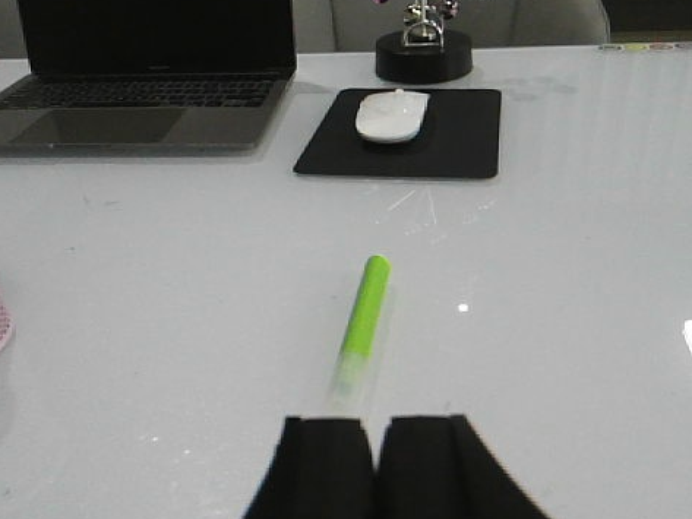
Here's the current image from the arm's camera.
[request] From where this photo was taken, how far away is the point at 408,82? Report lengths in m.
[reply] 0.762 m
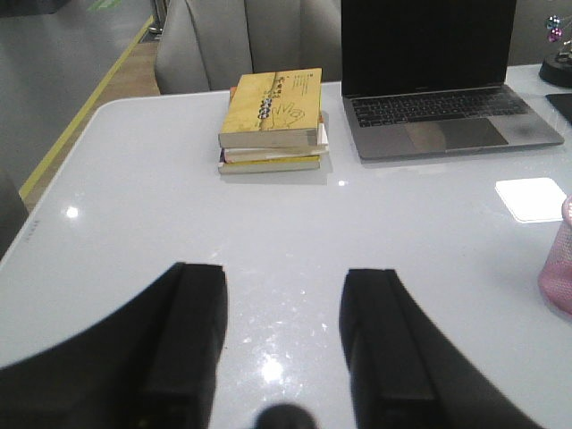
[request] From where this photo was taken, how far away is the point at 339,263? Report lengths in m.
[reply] 0.501 m
